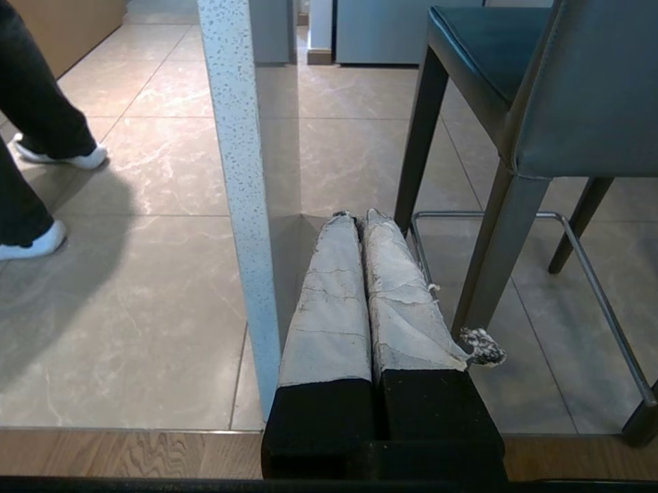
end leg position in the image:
column 237, row 172
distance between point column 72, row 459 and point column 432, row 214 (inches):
32.6
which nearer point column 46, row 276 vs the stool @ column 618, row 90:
stool @ column 618, row 90
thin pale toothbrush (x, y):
Not found.
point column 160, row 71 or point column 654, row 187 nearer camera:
point column 654, row 187
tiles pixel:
column 6, row 315
